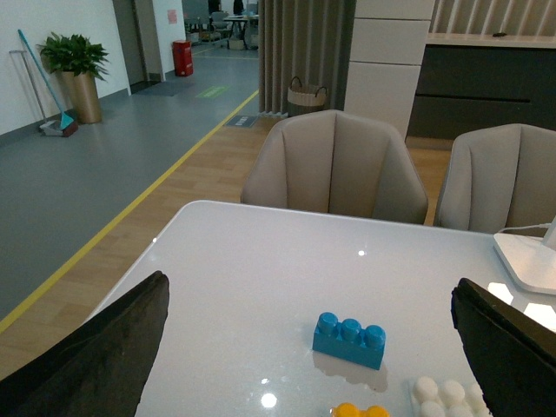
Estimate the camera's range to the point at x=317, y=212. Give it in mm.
861 mm
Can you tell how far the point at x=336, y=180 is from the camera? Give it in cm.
86.2 cm
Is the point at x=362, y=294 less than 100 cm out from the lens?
yes
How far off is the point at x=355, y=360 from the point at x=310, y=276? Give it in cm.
19.4 cm
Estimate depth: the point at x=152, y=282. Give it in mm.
91 mm
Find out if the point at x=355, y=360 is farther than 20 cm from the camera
yes
